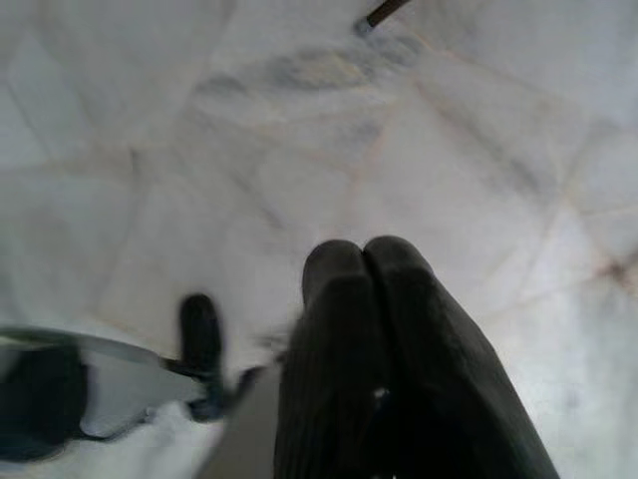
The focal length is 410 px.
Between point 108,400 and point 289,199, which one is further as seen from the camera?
point 289,199

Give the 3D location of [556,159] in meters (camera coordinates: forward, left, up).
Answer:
(0.633, -0.375, 0.115)

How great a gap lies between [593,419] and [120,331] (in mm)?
749

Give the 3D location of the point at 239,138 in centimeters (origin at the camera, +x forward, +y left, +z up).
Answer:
(65.9, 12.9, 15.4)

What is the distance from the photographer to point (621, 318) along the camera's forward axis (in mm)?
615

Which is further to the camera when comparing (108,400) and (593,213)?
(593,213)

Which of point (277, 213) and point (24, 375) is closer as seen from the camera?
point (24, 375)

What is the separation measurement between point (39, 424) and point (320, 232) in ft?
1.390

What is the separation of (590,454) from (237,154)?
0.712 meters

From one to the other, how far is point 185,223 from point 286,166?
18.8 cm

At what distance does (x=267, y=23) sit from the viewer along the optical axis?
0.673m

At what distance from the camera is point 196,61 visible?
0.678 metres

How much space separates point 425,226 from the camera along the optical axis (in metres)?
0.633

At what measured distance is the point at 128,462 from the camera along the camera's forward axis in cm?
62.9

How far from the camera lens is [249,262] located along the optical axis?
2.116ft

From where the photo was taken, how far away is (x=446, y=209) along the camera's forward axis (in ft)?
2.077

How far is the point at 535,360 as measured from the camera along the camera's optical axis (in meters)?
0.617

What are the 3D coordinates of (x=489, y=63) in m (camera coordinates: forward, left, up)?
(0.646, -0.276, 0.271)

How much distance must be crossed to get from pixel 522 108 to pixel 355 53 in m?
0.282

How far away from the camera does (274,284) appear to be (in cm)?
64.1

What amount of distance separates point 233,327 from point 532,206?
1.668ft
